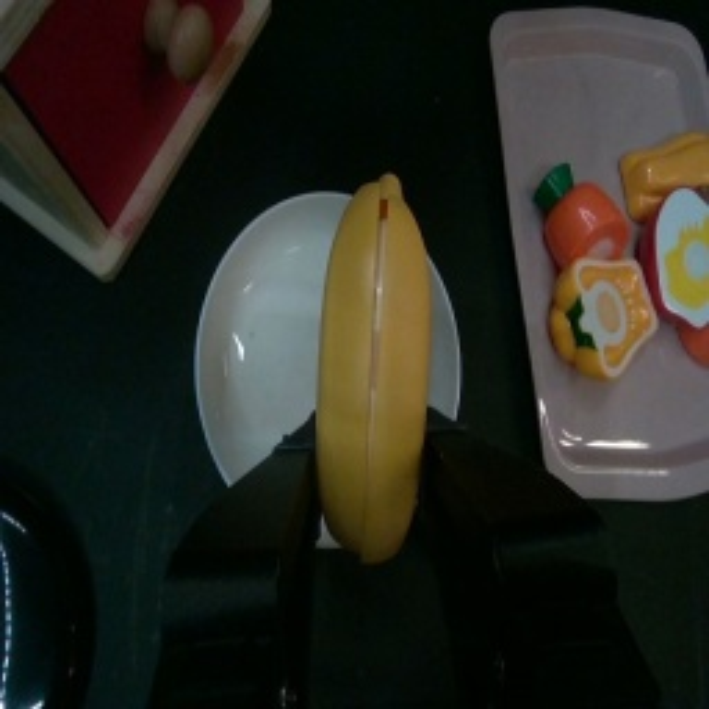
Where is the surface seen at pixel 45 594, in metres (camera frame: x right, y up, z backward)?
(-0.130, -0.074, -0.180)

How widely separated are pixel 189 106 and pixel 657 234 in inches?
10.05

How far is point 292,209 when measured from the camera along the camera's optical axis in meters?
0.200

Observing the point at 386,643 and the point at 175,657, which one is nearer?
the point at 175,657

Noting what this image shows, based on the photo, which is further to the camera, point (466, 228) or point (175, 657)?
point (466, 228)

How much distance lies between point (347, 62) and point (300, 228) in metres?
0.098

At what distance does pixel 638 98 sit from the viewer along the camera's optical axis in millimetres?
281

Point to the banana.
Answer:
(378, 364)

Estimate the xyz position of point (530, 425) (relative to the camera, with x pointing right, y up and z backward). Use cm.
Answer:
(9.5, -2.7, -23.6)

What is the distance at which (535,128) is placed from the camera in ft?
0.870

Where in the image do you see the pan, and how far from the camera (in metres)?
[264,336], 0.207 metres

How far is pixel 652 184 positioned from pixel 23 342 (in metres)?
0.343

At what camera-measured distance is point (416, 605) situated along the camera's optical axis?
0.696 ft

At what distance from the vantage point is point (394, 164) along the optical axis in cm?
24.7

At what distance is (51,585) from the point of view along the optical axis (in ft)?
0.594

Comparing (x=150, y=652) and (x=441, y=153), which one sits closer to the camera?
(x=150, y=652)

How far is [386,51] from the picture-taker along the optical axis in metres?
0.258

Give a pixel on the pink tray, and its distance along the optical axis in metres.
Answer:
[552,419], 0.229 metres

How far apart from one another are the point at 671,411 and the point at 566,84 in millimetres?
163

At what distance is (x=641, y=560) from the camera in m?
0.233
